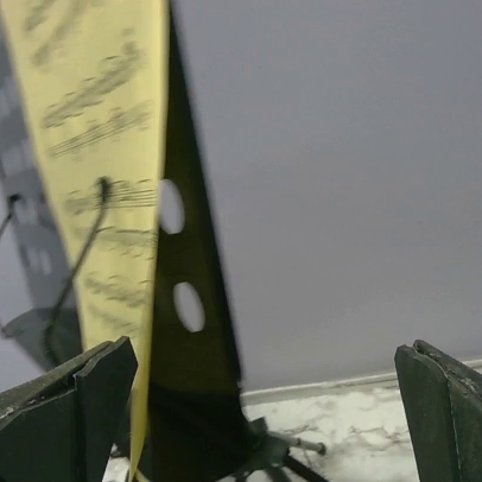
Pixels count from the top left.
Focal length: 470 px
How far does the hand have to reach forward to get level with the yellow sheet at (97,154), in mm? 114mm
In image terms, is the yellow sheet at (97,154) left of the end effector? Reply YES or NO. YES
